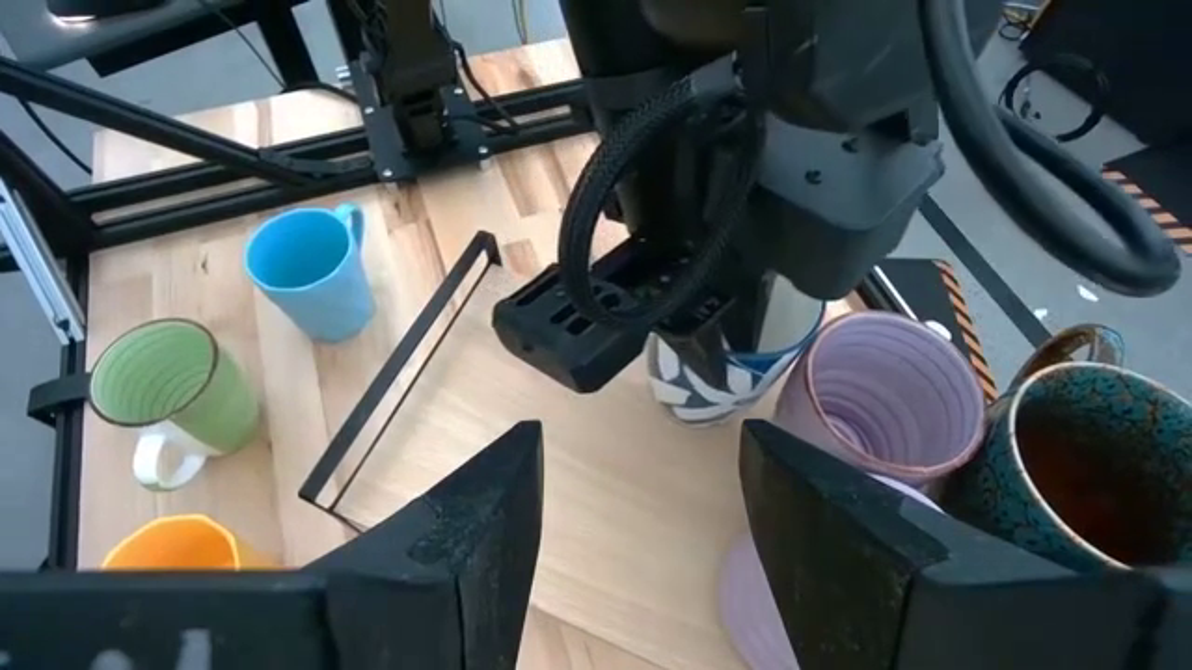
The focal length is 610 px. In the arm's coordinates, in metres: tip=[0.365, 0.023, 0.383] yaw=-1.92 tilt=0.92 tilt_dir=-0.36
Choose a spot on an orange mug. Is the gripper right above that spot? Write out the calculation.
Orange mug: pixel (179, 542)
Spot straight below the gripper: (606, 625)
Offset right in the image ≈ -0.283 m
Offset up in the image ≈ 0.056 m
Image right, in the arm's axes = (cos(yaw), sin(yaw)) = (cos(-1.92), sin(-1.92)) = (-0.342, -0.940)
Image up, in the arm's axes = (-sin(yaw), cos(yaw)) = (0.940, -0.342)
Move = offset right · image right + offset up · image up = -0.283 · (-0.342, -0.940) + 0.056 · (0.940, -0.342) = (0.149, 0.247) m
Goal = tip + move = (0.365, 0.023) + (0.149, 0.247) = (0.514, 0.270) m
Length of the move = √(0.149² + 0.247²) = 0.288 m
Lined up (within 0.02 m)? 0.288 ≥ 0.02, so no
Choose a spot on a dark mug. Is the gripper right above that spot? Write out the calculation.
Dark mug: pixel (1073, 484)
Spot straight below the gripper: (606, 625)
Offset right in the image ≈ 0.246 m
Offset up in the image ≈ 0.061 m
Image right, in the arm's axes = (cos(yaw), sin(yaw)) = (cos(-1.92), sin(-1.92)) = (-0.342, -0.940)
Image up, in the arm's axes = (-sin(yaw), cos(yaw)) = (0.940, -0.342)
Move = offset right · image right + offset up · image up = 0.246 · (-0.342, -0.940) + 0.061 · (0.940, -0.342) = (-0.027, -0.252) m
Goal = tip + move = (0.365, 0.023) + (-0.027, -0.252) = (0.338, -0.229) m
Length of the move = √((-0.027)² + (-0.252)²) = 0.253 m
Lined up (within 0.02 m)? 0.253 ≥ 0.02, so no
